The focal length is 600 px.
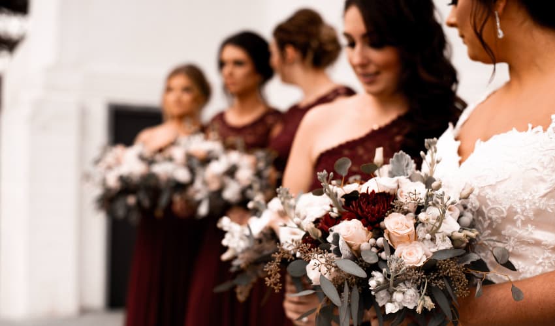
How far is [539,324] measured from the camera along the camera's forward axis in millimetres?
1237

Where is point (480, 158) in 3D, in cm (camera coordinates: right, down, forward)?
(47, -1, 141)

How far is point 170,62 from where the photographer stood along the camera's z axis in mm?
6527

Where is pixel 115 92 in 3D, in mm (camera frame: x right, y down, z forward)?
(-1645, -714, 6152)

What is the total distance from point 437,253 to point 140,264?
3012 mm

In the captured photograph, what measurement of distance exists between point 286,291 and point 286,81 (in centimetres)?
144

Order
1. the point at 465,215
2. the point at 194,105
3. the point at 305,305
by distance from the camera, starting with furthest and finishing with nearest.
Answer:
the point at 194,105, the point at 305,305, the point at 465,215

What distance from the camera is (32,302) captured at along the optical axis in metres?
5.67

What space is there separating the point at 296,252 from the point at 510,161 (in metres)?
0.53

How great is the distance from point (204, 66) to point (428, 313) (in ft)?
18.5

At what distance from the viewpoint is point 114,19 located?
20.6 ft

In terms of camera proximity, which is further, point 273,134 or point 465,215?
point 273,134

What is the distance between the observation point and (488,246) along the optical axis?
4.57 ft

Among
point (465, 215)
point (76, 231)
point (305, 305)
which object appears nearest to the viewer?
point (465, 215)

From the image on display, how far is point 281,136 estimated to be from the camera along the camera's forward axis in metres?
3.02

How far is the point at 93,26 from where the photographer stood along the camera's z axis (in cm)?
613

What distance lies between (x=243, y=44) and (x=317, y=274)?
251cm

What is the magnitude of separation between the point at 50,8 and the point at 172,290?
11.5ft

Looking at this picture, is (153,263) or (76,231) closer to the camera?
(153,263)

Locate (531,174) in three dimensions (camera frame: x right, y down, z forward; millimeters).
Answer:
(548, 25, 1307)

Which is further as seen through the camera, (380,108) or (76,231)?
(76,231)

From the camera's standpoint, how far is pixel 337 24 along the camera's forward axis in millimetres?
4594

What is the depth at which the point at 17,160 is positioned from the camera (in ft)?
19.8
